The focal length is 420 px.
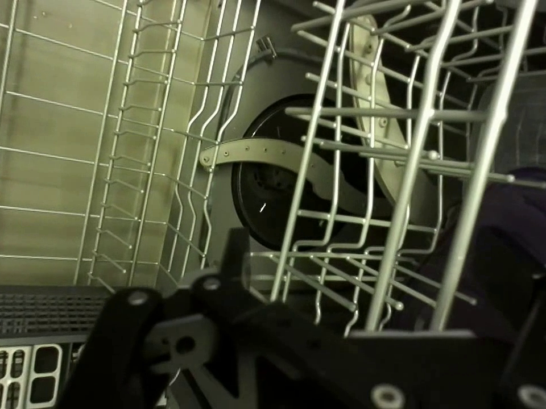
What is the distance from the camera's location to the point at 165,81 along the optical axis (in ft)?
1.923

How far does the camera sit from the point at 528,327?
89mm

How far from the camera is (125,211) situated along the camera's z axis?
595 millimetres

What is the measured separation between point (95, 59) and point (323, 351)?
563 millimetres

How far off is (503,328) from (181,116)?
0.501m

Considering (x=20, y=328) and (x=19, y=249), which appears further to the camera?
(x=19, y=249)

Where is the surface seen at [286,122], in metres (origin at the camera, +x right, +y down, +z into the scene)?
(0.023, -0.137, 0.693)

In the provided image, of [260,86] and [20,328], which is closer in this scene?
[20,328]

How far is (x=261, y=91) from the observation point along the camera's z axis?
0.665m

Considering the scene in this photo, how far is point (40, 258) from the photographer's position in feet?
1.841

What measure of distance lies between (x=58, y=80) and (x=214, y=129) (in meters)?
0.212

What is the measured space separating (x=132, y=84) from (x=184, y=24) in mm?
115

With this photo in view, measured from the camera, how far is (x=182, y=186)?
0.631 m

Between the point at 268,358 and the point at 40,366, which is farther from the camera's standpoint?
the point at 40,366

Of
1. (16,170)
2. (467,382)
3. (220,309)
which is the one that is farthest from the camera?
(16,170)

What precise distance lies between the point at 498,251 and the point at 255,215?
0.575 meters

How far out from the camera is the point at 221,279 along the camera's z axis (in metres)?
0.119

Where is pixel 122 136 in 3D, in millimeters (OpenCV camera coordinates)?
(-206, -93, 581)

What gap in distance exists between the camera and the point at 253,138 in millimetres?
655

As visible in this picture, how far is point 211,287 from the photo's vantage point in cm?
11.4

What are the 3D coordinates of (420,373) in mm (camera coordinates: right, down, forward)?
(30, 34, 84)

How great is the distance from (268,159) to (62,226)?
30.7cm

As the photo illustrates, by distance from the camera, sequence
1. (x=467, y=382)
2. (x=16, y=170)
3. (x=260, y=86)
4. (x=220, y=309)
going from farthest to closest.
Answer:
1. (x=260, y=86)
2. (x=16, y=170)
3. (x=220, y=309)
4. (x=467, y=382)
